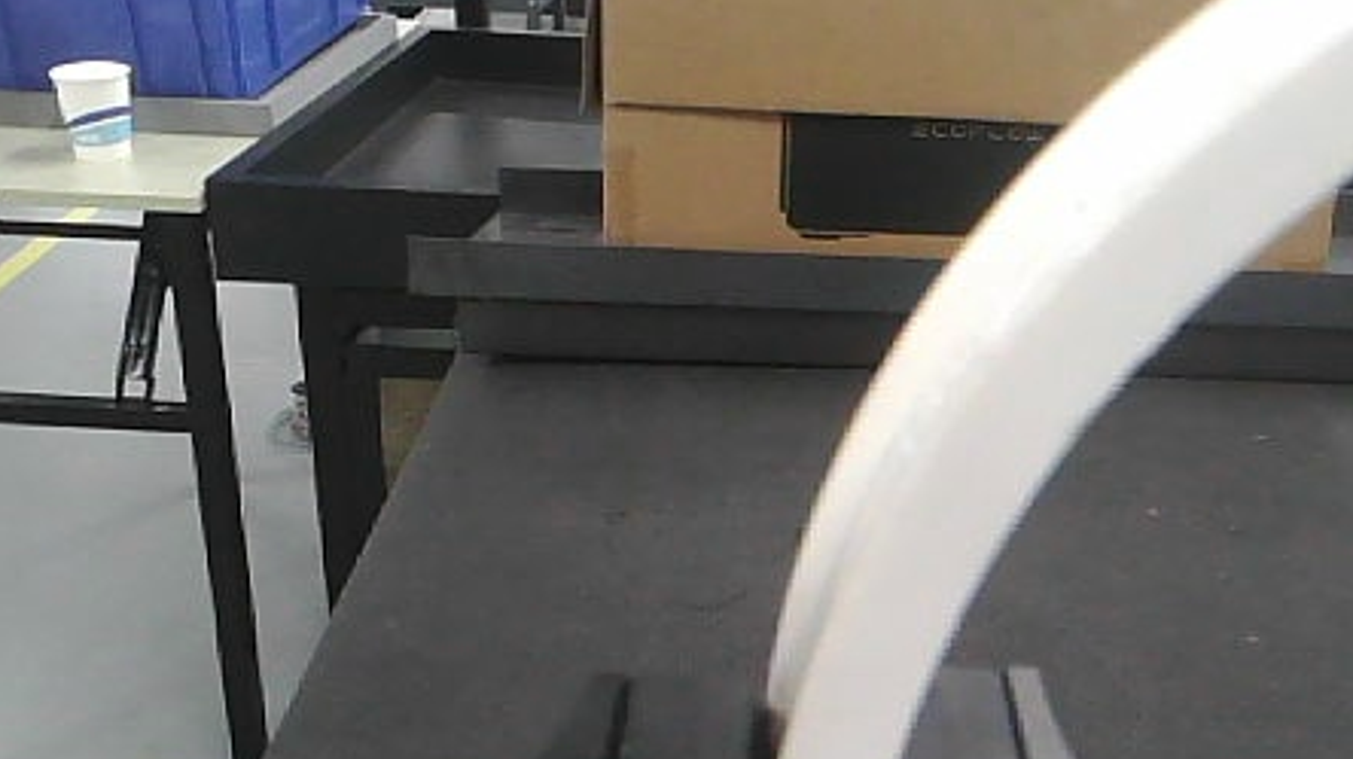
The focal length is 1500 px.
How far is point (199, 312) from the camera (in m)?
1.398
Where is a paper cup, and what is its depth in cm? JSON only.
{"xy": [92, 89], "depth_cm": 137.5}
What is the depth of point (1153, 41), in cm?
89.6
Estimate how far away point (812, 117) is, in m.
0.913
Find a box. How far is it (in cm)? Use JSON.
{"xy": [830, 71], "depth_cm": 90.1}
